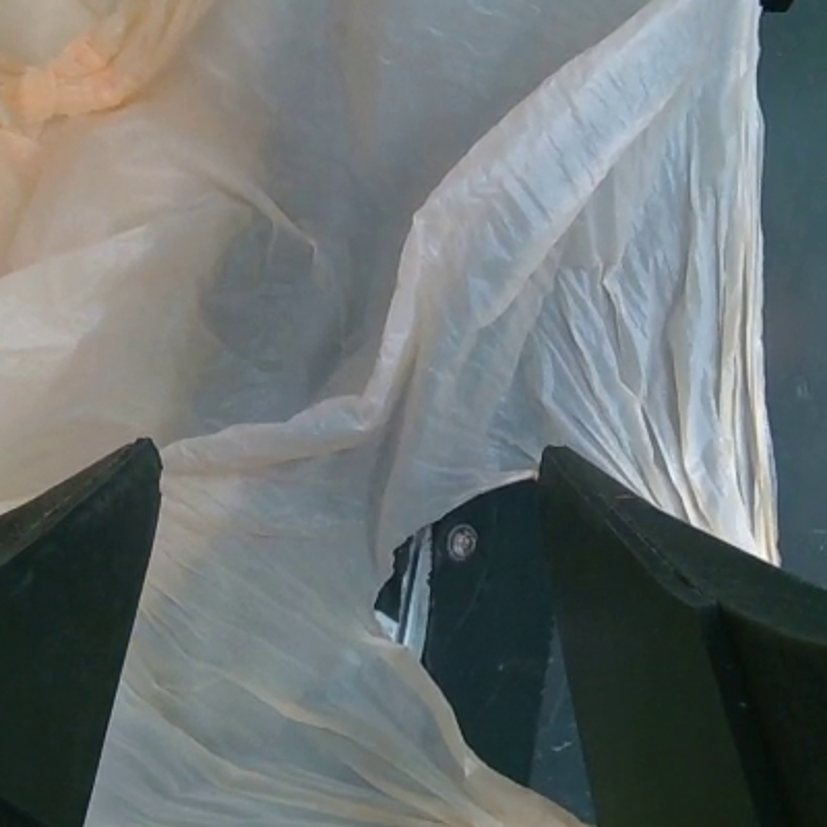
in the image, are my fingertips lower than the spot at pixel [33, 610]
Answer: no
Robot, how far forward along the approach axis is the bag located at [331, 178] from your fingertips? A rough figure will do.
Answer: around 8 centimetres
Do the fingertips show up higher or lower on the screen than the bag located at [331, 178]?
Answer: lower
